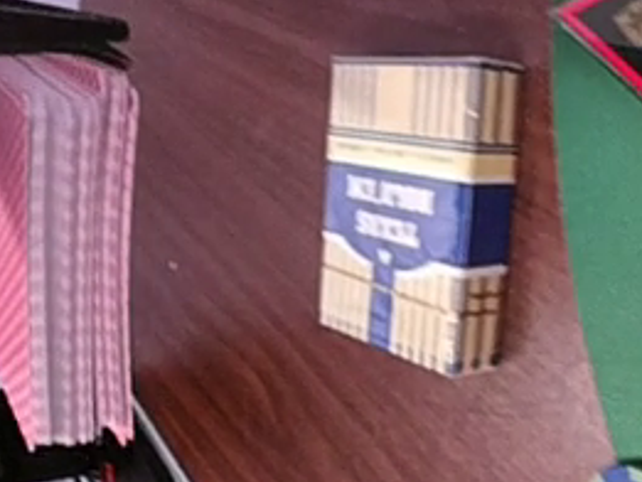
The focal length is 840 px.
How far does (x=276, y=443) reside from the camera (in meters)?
0.35

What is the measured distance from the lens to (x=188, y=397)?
0.42 metres

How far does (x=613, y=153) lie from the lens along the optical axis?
20.5 centimetres

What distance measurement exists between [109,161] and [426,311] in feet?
0.43

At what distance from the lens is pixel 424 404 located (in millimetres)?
274

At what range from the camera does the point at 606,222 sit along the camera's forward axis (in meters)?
0.21

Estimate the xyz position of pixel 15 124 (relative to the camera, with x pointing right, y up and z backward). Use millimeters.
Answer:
(-51, 19, -133)

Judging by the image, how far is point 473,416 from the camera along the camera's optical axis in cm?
25.6

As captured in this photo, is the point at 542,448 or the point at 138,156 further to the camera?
the point at 138,156

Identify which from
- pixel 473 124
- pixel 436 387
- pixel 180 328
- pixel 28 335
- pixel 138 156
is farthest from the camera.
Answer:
pixel 138 156

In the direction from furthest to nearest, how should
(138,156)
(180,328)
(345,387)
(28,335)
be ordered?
(138,156) > (180,328) > (345,387) > (28,335)

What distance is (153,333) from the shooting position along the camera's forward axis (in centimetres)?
45.1

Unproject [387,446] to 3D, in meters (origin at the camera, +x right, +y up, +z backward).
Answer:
(0.023, -0.073, -0.292)

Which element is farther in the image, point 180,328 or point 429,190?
point 180,328

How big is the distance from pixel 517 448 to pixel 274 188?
0.15 m

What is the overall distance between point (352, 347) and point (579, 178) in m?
0.12

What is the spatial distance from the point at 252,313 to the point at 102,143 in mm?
237

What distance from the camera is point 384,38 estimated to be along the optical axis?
0.28 meters

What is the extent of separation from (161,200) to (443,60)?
0.24m

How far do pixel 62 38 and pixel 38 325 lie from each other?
7.6 centimetres

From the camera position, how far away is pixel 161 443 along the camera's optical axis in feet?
1.49

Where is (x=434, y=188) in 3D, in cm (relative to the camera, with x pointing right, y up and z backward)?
(3.2, 1.5, -23.6)

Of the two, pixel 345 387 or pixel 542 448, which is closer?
pixel 542 448
